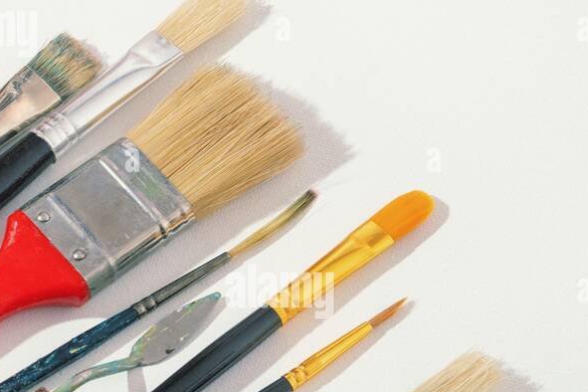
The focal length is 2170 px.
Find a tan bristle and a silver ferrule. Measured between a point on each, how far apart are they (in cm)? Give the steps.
Tan bristle: pixel (217, 137), depth ~ 62.6 cm
Silver ferrule: pixel (110, 213), depth ~ 61.0 cm
Difference across the image ~ 3.8 cm
Depth difference = 62.6 - 61.0 = 1.6 cm
Distance = sqrt(difference across the image**2 + depth difference**2) = sqrt(3.8**2 + 1.6**2) = 4.1 cm
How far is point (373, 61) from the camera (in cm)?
67.7
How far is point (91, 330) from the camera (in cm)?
60.2
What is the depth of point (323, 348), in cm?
60.4
